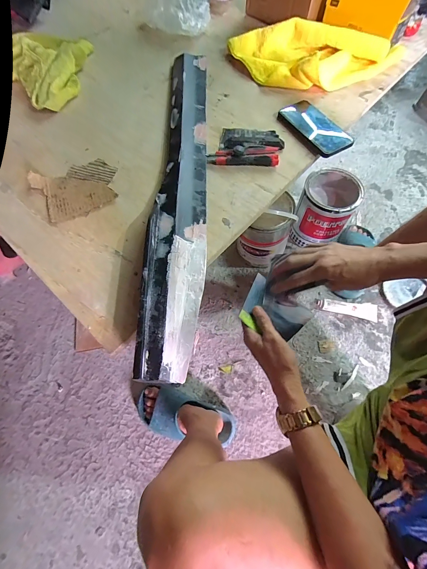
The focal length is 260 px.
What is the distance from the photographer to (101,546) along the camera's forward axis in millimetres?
608

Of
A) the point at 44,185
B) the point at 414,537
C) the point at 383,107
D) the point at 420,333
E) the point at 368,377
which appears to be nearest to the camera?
the point at 414,537

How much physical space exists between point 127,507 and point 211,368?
0.386 metres

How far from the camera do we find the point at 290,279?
39.9 centimetres

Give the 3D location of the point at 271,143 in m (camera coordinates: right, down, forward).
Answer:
(0.117, -0.285, 0.524)

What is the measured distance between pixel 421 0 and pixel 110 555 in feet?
7.078

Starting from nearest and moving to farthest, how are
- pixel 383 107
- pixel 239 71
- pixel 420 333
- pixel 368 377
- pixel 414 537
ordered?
pixel 414 537 → pixel 420 333 → pixel 239 71 → pixel 368 377 → pixel 383 107

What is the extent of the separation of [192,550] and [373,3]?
107.1 cm

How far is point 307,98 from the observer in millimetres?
600

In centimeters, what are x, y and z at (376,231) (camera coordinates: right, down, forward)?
(57.0, -18.4, 90.6)

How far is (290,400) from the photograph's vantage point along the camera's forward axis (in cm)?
33.5

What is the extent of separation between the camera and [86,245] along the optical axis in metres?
0.449

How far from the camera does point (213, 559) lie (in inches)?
8.99

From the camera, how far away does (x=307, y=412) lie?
325 mm

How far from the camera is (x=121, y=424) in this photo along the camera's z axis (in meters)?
0.712

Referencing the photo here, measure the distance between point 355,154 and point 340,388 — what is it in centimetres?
91.0

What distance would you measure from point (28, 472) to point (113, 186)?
761 millimetres

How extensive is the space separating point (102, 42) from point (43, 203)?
1.916 feet

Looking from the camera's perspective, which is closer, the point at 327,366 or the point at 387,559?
the point at 387,559

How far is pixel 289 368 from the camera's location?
1.153 feet

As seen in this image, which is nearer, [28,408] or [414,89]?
[28,408]

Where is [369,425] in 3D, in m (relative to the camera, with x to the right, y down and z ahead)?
(0.245, 0.222, 0.406)

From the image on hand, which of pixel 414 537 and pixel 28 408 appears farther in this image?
pixel 28 408
